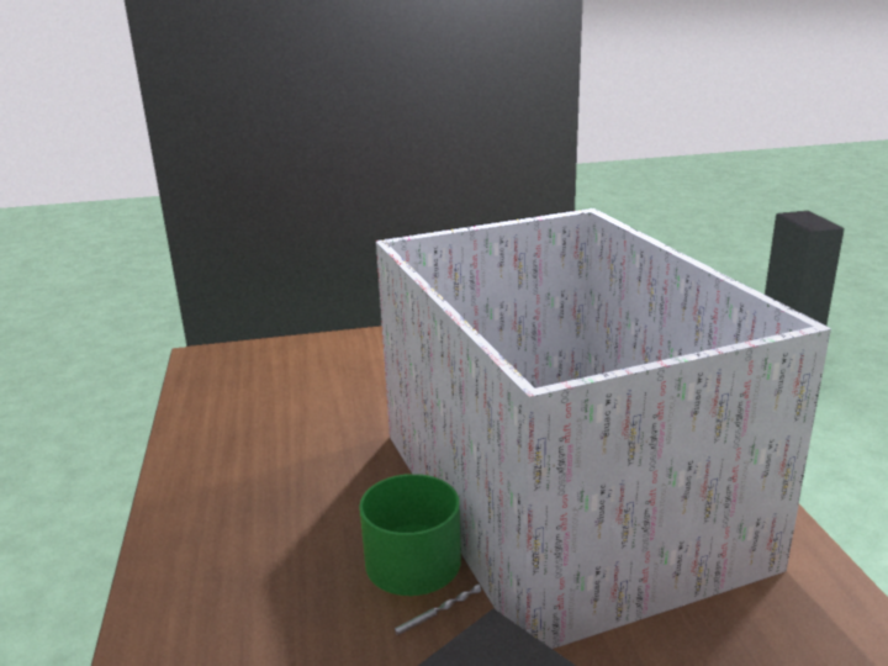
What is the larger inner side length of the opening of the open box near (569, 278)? ~0.256 m
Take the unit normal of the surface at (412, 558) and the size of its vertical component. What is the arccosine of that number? ~90 deg
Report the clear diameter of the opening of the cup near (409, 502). ~0.063 m
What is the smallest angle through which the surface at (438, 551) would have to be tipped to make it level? ~90 deg
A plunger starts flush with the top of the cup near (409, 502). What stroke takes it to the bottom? ~0.043 m
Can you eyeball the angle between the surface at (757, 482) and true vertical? ~0 deg
